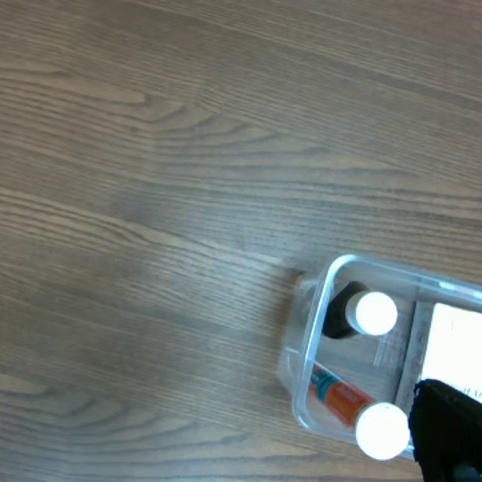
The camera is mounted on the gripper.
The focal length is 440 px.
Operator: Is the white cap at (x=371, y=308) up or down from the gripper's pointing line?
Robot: down
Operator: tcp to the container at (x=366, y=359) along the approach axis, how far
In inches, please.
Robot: 9.9 inches
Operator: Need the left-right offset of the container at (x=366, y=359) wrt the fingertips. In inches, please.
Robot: 6.1 inches to the right
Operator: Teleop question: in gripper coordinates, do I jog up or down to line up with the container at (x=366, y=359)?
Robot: down
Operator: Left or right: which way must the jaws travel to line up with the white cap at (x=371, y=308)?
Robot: right
